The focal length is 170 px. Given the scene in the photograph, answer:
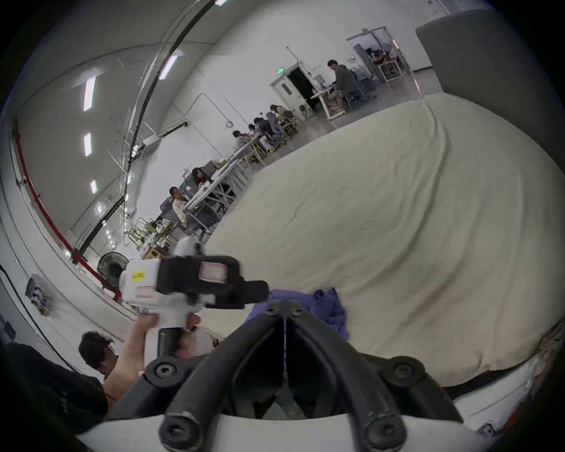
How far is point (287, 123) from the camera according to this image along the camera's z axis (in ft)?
15.494

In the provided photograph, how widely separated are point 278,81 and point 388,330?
760.6 centimetres

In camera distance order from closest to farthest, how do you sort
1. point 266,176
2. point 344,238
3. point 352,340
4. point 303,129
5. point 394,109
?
point 352,340
point 344,238
point 394,109
point 266,176
point 303,129

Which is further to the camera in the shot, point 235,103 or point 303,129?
point 235,103

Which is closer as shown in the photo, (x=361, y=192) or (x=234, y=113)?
(x=361, y=192)

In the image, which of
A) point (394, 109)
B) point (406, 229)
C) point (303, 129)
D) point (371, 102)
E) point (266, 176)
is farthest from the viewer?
point (303, 129)

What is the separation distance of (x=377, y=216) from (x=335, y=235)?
0.135 meters

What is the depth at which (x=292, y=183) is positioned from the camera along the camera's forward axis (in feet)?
3.083

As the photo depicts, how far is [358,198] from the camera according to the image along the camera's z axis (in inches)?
20.57

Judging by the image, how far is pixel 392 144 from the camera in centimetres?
59.0

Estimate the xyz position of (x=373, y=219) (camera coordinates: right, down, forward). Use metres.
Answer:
(0.250, -0.017, 0.428)

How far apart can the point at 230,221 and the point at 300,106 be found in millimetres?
6533

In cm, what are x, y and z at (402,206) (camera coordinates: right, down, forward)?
(32.2, -5.3, 38.6)

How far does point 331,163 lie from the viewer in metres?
0.812

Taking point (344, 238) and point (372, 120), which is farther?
point (372, 120)

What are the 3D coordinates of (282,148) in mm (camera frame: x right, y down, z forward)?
(-1, -2243, 4606)

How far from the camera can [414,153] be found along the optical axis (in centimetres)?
46.7

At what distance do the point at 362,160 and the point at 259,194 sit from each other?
0.721m

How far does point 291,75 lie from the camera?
4871 millimetres

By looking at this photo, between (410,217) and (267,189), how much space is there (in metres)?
0.928

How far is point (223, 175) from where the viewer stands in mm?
1470

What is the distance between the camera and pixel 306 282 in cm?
43.5

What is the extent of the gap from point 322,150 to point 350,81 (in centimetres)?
345.1
